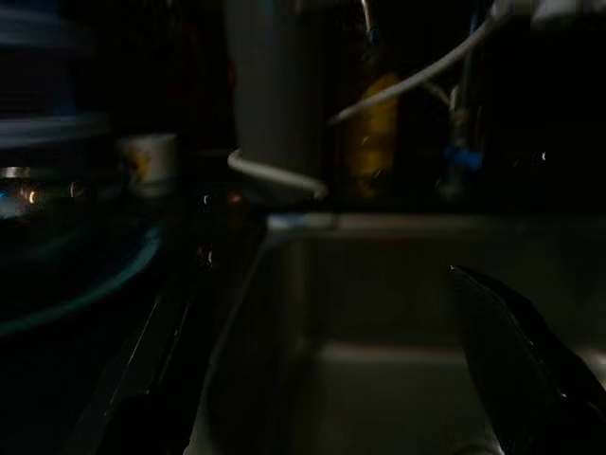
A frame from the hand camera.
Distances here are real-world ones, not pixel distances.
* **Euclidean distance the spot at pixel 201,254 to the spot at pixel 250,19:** 262 mm.
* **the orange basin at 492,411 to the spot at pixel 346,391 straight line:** Not in view.
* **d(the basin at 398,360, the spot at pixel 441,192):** 232 mm.
